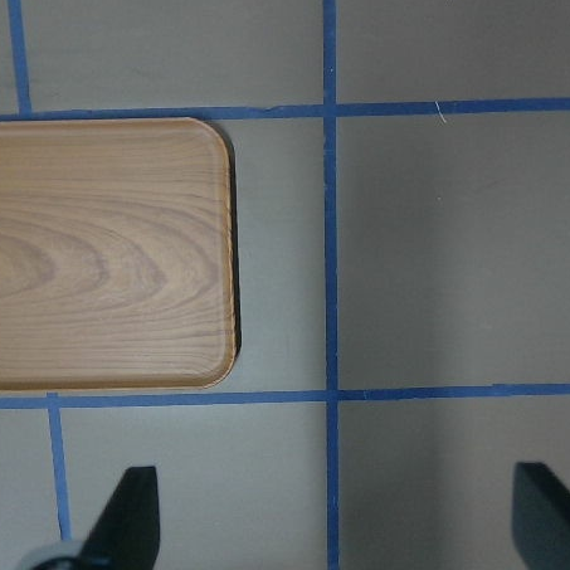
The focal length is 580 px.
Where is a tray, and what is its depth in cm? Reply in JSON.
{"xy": [58, 252], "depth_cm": 48.1}
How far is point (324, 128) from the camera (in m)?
0.47
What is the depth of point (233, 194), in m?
0.47
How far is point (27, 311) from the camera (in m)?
0.49
